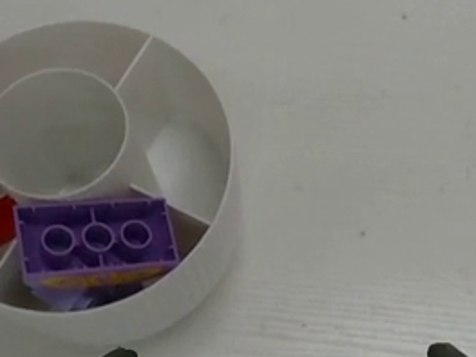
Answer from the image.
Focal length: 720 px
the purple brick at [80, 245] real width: 6cm
